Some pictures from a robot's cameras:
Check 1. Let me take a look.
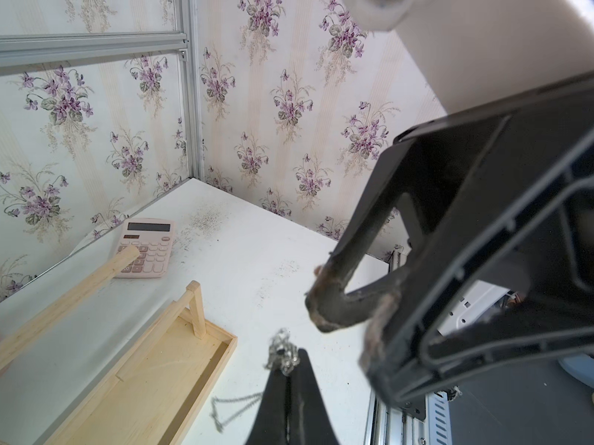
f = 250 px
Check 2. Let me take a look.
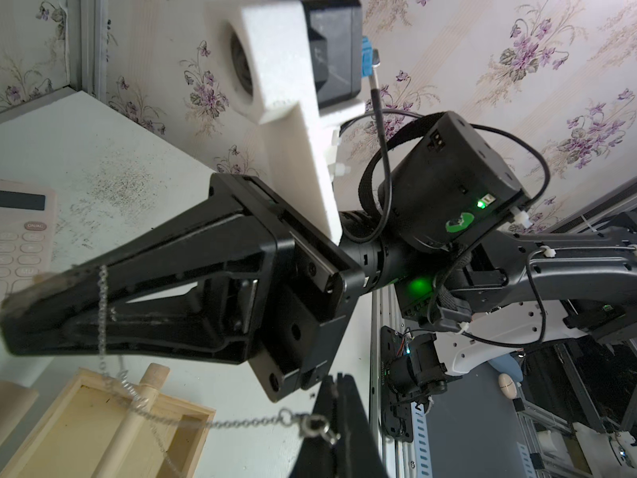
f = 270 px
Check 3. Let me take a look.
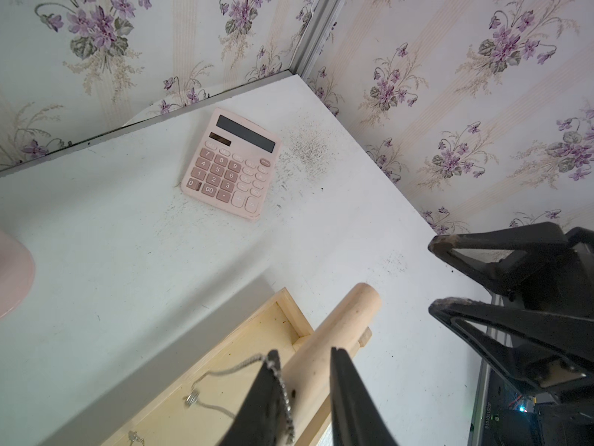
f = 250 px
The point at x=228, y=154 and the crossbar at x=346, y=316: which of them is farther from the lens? point at x=228, y=154
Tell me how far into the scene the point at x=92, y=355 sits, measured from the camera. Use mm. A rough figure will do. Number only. 264
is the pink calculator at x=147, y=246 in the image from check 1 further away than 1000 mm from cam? No
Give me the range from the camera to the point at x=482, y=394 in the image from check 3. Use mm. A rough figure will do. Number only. 460
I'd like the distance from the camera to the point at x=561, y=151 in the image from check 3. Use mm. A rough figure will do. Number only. 436
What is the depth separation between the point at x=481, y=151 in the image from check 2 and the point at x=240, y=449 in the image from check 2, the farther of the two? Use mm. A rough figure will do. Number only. 231
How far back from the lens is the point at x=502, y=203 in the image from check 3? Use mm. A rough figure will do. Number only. 538
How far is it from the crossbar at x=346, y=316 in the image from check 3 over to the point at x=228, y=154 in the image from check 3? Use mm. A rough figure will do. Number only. 341
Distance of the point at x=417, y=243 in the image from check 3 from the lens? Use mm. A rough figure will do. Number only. 551
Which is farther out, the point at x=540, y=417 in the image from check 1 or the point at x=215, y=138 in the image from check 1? point at x=215, y=138 in the image from check 1
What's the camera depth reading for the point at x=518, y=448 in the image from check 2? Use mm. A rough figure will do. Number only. 637
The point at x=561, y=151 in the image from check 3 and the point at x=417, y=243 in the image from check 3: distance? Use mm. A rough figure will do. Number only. 296
